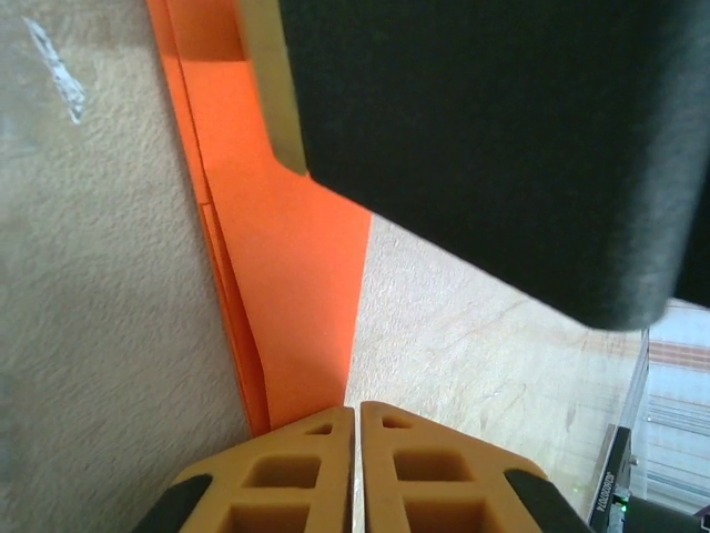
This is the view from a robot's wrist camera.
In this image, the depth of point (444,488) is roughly 6.0 centimeters.
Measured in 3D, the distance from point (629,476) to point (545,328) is 30.1 centimeters.
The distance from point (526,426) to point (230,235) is 19.1 centimeters.
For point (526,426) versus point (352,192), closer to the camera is point (352,192).
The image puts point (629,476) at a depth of 40.9 centimeters.
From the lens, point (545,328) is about 22.4 centimeters away.
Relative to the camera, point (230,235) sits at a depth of 7.5 centimeters.
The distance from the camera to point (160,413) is 6.9 centimeters.
